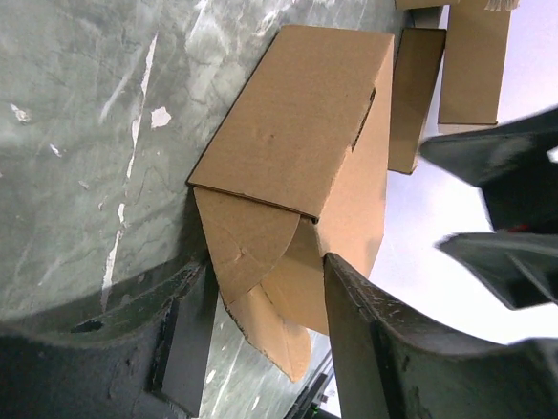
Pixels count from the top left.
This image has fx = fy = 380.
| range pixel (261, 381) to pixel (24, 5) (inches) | 10.8 |
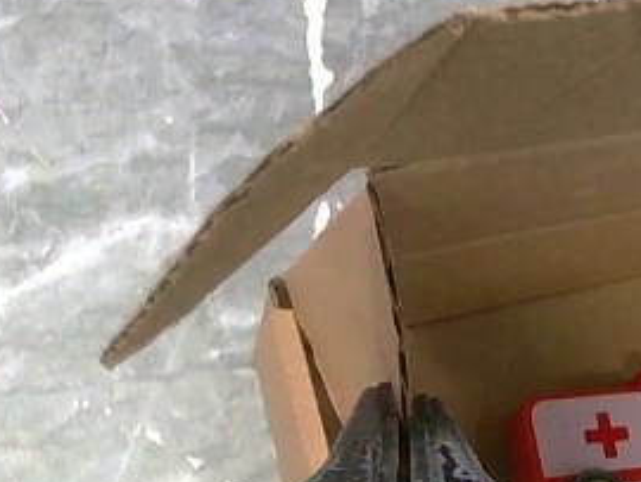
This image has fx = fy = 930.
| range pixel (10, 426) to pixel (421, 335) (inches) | 4.2 |
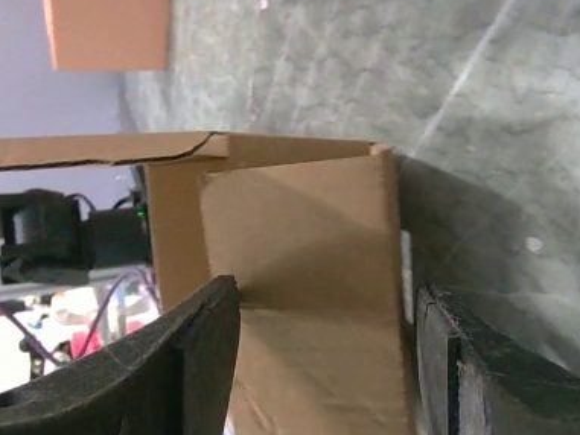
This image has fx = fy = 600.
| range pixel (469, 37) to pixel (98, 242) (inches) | 20.3 |
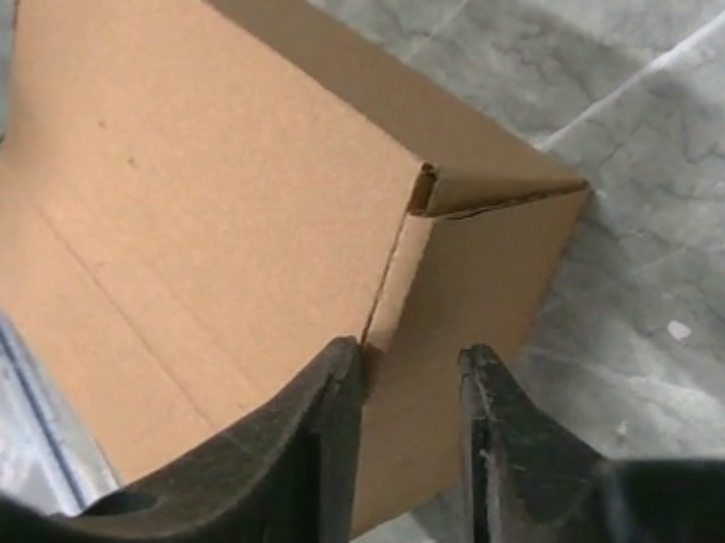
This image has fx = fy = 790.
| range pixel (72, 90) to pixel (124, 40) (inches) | 1.3 |
